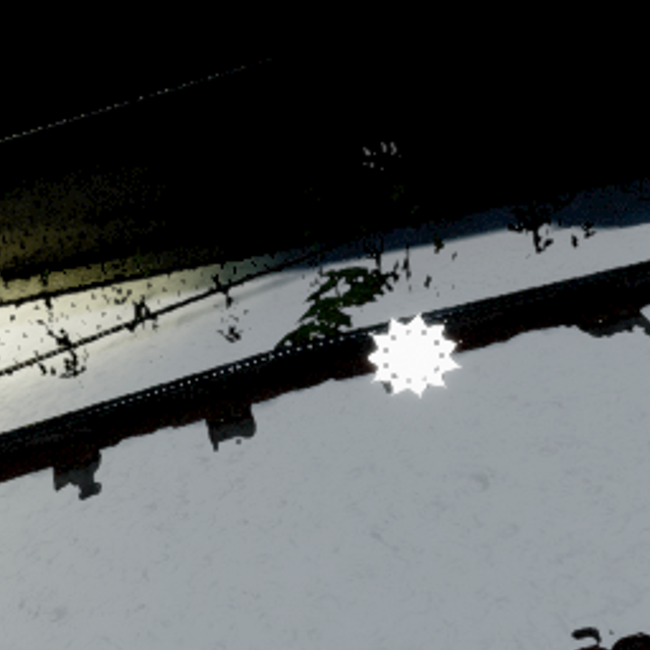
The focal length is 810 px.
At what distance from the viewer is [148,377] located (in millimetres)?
4183

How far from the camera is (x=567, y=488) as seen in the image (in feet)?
9.19

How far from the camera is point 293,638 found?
236 cm

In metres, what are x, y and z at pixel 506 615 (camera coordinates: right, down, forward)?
(0.48, 0.80, 2.33)

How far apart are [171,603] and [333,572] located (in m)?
0.54

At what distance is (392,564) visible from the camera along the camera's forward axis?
2596 millimetres

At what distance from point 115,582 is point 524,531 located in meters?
1.36

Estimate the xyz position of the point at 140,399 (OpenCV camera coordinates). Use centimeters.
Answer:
(-85, 34, 360)

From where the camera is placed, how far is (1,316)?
256 inches

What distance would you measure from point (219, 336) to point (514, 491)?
2172 mm

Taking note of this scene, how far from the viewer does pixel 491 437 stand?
3201 millimetres

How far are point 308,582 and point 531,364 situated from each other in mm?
1515

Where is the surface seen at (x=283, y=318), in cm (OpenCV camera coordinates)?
(-27, -4, 464)

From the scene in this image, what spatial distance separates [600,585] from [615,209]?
403 cm

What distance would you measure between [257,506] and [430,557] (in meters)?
0.73

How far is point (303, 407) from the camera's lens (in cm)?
359

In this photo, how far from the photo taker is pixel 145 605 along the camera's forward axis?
265 cm

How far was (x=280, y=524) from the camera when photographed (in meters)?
2.90
